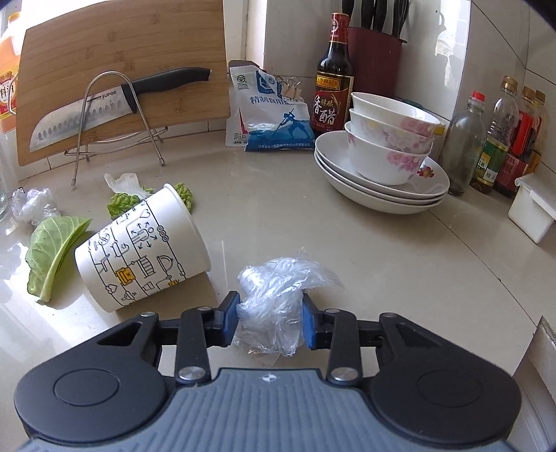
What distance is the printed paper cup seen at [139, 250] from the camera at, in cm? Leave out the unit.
15
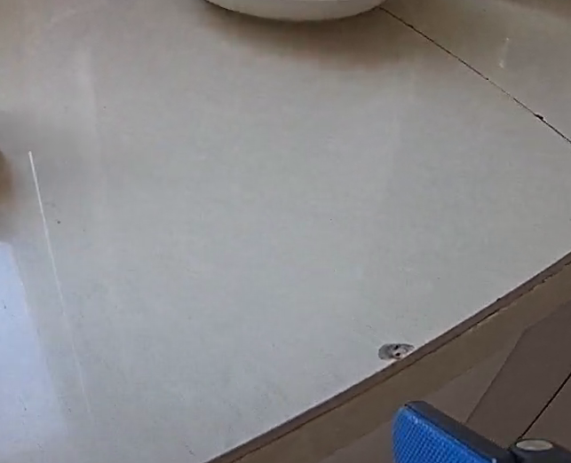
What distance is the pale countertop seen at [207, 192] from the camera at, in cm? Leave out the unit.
30
